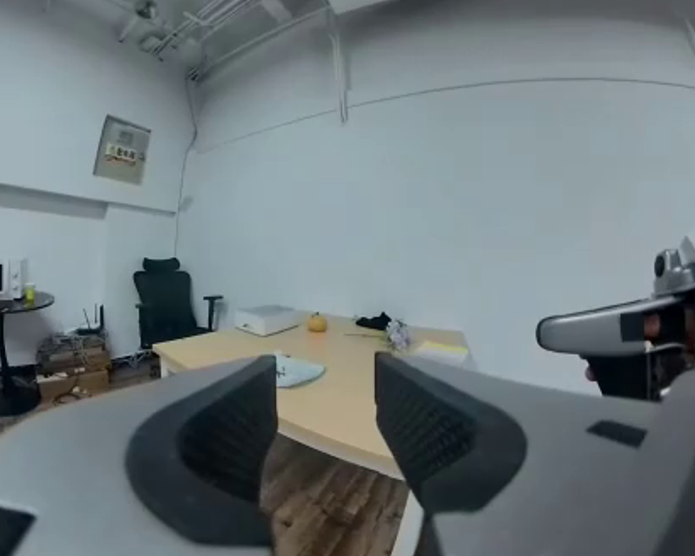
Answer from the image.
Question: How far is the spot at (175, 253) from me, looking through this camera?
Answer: 2.18 m

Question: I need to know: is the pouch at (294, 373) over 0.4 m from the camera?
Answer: yes

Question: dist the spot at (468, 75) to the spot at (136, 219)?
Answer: 2.77 m

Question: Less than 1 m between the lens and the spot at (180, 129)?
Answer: no

